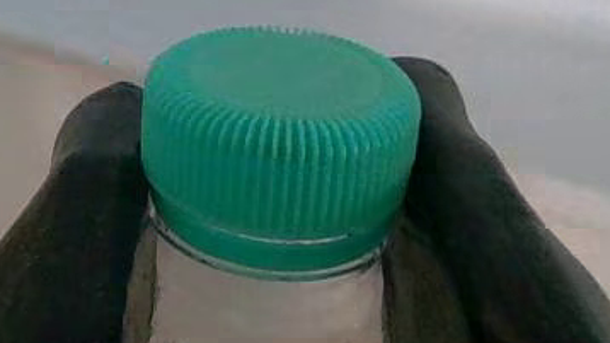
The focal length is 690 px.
the green cap at (x=280, y=133) est. width: 28 mm
